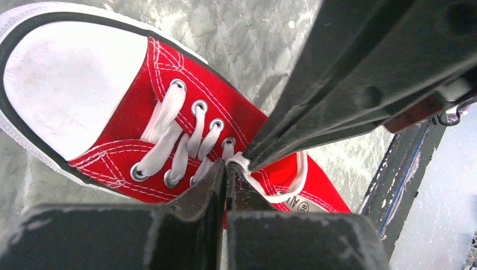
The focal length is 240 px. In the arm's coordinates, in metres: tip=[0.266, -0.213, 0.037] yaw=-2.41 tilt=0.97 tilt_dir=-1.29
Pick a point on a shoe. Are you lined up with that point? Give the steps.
Shoe: at (120, 109)
Where the gripper would land if it went straight down: (228, 165)
Gap right in the picture ≈ -0.061 m
Gap up in the picture ≈ 0.031 m
Picture right, in the arm's axes = (cos(yaw), sin(yaw)) = (cos(-2.41), sin(-2.41)) = (-0.744, -0.668)
Picture up, in the arm's axes = (-sin(yaw), cos(yaw)) = (0.668, -0.744)
Move = gap right × picture right + gap up × picture up = -0.061 × (-0.744, -0.668) + 0.031 × (0.668, -0.744) = (0.066, 0.018) m
Goal = tip + move = (0.266, -0.213) + (0.066, 0.018) = (0.332, -0.195) m
Length of the move = √(0.066² + 0.018²) = 0.068 m
Lined up (within 0.02 m)? 0.068 ≥ 0.02, so no
